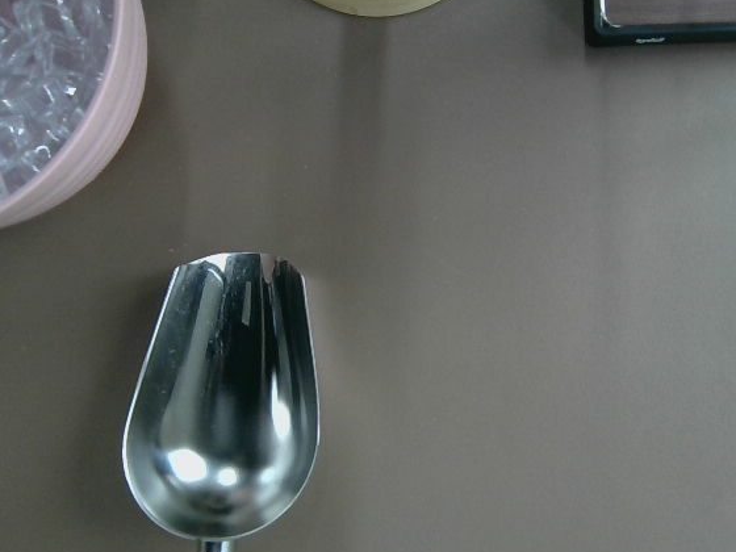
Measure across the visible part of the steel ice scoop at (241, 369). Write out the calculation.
Physical size: about 14.7 cm
Opposite edges: (190, 538), (275, 258)
Size in the image = sqrt((275 - 190)^2 + (538 - 258)^2) = 293 px
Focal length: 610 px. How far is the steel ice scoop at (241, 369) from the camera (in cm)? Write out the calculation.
Distance from the camera = focal length * physical size / size in the image = 610 * 14.7 / 293 = 30.6 cm
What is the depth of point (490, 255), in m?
0.349
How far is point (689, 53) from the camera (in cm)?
35.4
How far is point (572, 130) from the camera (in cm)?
35.2
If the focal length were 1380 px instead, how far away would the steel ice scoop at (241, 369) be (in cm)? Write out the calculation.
Distance from the camera = focal length * physical size / size in the image = 1380 * 14.7 / 293 = 69.2 cm
